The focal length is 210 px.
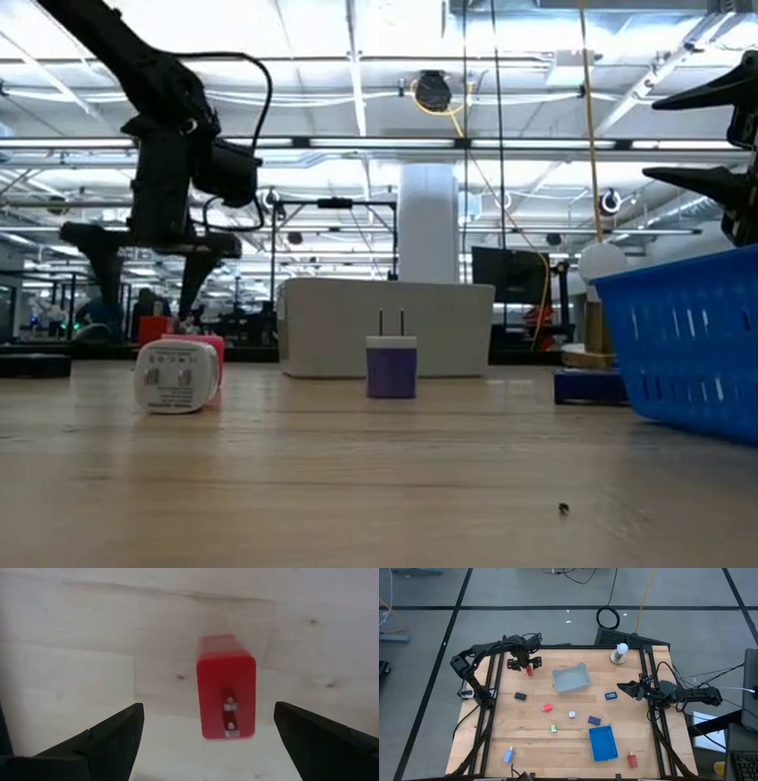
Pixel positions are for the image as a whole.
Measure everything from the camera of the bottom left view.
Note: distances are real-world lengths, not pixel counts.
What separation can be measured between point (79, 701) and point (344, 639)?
209 millimetres

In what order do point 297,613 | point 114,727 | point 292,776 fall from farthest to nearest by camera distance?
point 292,776, point 297,613, point 114,727

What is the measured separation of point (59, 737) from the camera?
0.190m

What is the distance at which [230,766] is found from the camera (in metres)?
0.192

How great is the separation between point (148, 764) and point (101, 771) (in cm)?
14.3

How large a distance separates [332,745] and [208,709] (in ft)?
0.159

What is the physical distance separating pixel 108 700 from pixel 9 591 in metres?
0.103

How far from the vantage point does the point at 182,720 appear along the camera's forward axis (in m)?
0.176

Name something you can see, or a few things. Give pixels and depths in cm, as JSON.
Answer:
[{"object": "red block", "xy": [226, 686], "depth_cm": 9.3}]

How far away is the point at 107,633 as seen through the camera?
0.151 metres

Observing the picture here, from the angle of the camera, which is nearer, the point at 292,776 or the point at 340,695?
the point at 340,695

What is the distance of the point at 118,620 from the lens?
14.7cm

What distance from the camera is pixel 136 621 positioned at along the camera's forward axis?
0.147 meters

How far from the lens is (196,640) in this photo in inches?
5.90

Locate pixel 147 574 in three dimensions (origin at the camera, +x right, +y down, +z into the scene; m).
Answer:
(-0.028, -0.066, 0.135)

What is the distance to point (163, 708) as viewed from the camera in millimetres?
173

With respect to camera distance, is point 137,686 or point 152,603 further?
point 137,686

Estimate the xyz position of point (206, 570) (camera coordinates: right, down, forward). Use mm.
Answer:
(11, -67, 132)
